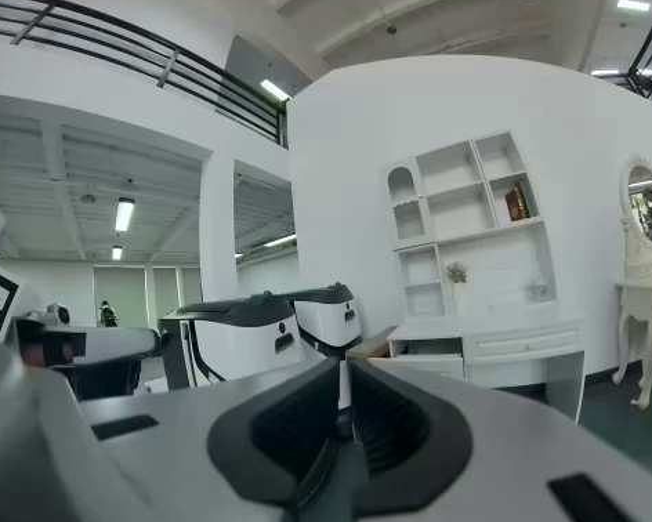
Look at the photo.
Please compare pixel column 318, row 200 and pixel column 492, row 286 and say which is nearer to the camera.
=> pixel column 492, row 286
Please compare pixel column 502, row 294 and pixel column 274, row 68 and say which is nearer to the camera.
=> pixel column 502, row 294
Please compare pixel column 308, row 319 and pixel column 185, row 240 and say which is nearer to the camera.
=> pixel column 308, row 319
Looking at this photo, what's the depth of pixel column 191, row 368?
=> 0.81 meters
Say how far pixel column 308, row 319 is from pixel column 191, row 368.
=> 0.76 meters
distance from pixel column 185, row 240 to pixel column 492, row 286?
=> 5.38 meters
